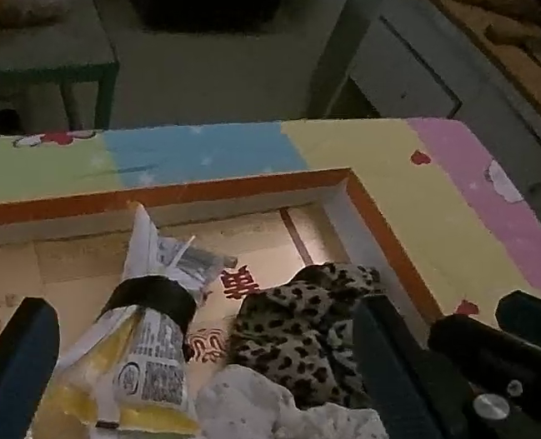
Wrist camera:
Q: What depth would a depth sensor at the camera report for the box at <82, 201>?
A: ~23.6 centimeters
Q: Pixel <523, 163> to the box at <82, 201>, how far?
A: ~80.3 centimeters
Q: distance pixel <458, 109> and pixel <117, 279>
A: ~86.1 centimeters
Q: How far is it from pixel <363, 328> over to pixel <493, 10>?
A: ~108.4 centimeters
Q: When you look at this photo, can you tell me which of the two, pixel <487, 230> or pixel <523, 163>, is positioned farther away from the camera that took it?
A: Pixel <523, 163>
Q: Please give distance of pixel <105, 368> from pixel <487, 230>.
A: ~30.9 centimeters
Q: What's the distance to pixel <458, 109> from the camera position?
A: ~94.1 centimeters
